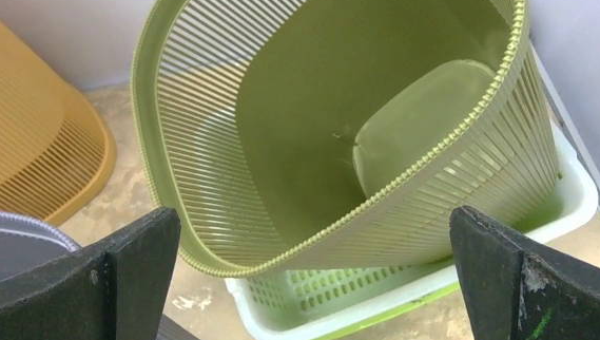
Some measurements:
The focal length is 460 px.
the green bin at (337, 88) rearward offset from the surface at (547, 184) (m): 0.097
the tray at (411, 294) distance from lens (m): 0.391
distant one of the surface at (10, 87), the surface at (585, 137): surface at (585, 137)
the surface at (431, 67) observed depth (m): 0.504
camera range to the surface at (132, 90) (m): 0.339
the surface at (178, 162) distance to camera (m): 0.333
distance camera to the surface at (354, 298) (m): 0.498
